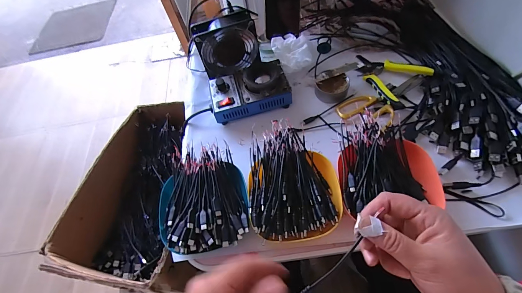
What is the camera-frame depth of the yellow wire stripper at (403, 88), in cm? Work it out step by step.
Opposite edges: (357, 58), (434, 71)
Real span across the line of sight: about 15.1 cm
Span in pixels = sqrt((434 - 357)^2 + (71 - 58)^2) = 78 px
Focal length: about 270 px
Distance from the camera = focal length * real span / span in pixels = 270 * 15.1 / 78 = 52.3 cm
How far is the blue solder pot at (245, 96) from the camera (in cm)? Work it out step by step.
Opposite edges: (211, 110), (291, 87)
Real span across the line of sight: about 16.1 cm
Span in pixels = sqrt((291 - 211)^2 + (110 - 87)^2) = 83 px
Distance from the camera = focal length * real span / span in pixels = 270 * 16.1 / 83 = 52.4 cm
